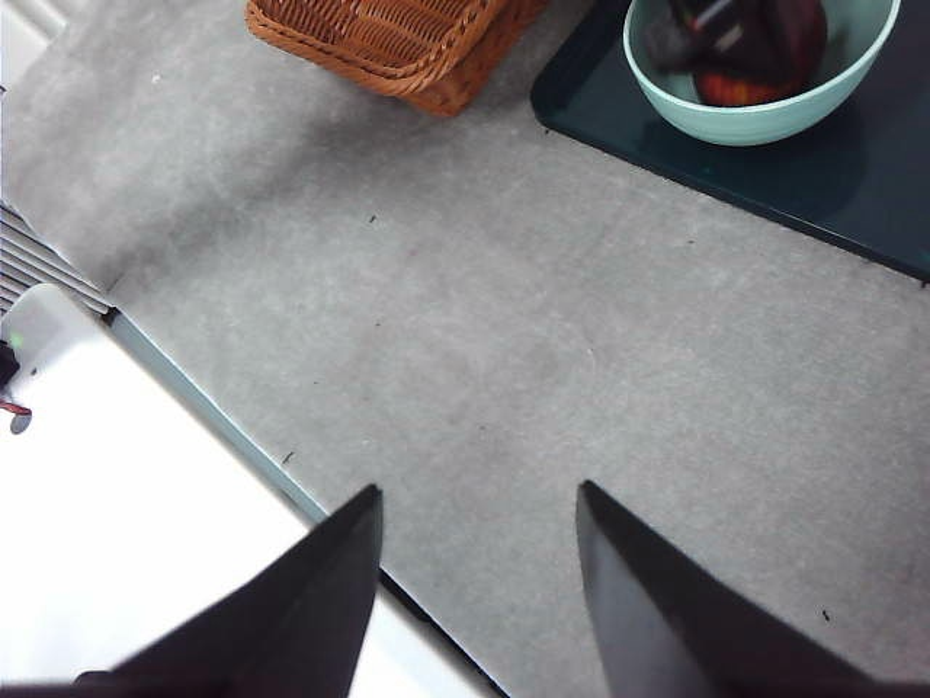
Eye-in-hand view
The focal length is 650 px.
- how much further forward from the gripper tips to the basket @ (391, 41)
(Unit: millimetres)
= 406
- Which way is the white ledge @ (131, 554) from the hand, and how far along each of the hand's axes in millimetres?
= left by 201, down by 179, forward by 210
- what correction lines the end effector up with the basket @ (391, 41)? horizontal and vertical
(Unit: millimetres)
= left by 60, up by 105
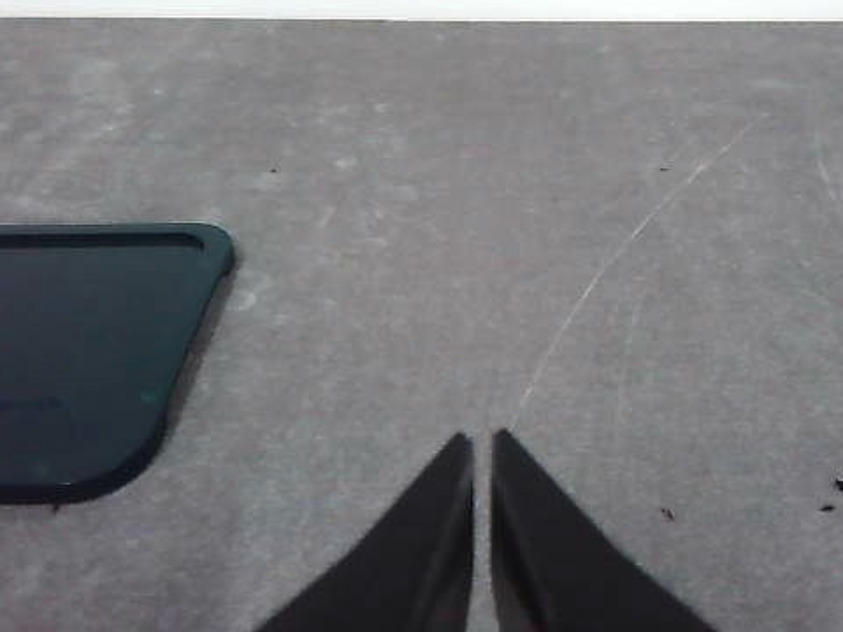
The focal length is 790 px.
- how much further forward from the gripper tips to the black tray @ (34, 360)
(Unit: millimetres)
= 168
